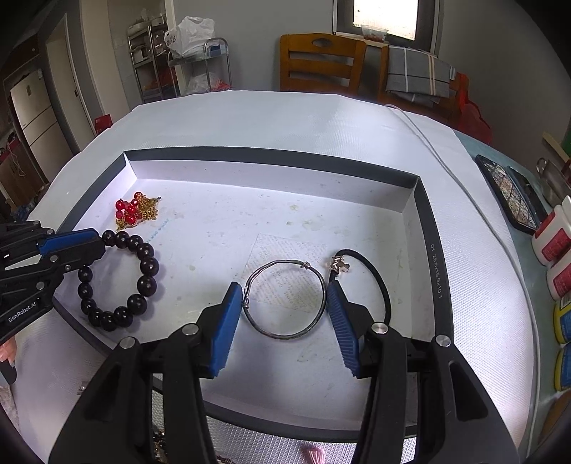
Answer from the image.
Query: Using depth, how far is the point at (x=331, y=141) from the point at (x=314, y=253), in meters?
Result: Approx. 0.166 meters.
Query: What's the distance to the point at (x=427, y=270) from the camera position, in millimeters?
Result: Approx. 112 millimeters.
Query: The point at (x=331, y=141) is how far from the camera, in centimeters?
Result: Approx. 24.8 centimeters.
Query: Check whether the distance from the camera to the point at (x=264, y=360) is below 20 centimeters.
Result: Yes.
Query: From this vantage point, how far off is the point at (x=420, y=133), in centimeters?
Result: Approx. 27.9 centimeters.
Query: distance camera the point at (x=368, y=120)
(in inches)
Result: Approx. 11.6 inches.
